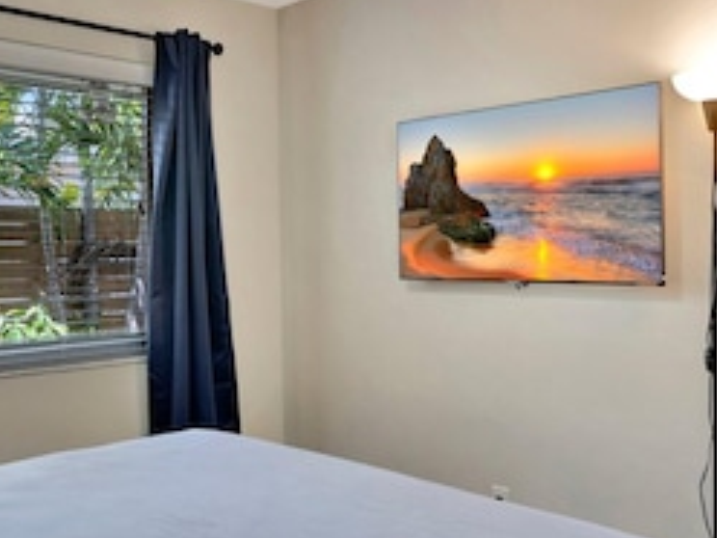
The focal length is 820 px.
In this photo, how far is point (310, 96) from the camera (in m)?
3.89

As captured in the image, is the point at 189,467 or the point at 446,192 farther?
the point at 446,192

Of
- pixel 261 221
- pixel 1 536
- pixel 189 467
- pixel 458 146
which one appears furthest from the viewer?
pixel 261 221

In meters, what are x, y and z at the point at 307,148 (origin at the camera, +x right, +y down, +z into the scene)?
(-0.24, -0.59, 3.94)

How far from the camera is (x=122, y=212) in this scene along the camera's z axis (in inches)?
139

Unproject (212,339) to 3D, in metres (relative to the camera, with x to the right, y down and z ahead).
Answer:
(-0.64, 0.30, 3.65)

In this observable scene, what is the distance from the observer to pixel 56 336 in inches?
132

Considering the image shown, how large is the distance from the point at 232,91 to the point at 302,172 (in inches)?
20.0

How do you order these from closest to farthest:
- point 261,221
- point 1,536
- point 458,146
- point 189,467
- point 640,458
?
1. point 1,536
2. point 189,467
3. point 640,458
4. point 458,146
5. point 261,221

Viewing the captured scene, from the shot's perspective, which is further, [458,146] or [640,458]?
[458,146]

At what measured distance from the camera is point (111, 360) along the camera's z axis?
3.48 metres

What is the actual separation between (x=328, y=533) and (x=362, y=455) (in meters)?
2.08

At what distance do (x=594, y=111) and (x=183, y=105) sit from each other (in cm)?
176

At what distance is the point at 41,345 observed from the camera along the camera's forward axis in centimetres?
330

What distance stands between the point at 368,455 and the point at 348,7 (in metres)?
2.03

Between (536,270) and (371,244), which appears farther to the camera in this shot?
(371,244)

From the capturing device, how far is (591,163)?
2793mm

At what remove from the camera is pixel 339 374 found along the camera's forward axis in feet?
12.7

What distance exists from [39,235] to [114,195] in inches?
14.3

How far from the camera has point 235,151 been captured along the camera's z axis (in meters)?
3.87

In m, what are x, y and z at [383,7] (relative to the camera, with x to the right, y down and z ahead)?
(0.11, -1.16, 3.52)

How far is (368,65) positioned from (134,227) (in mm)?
1248

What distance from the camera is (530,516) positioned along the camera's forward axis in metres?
1.76
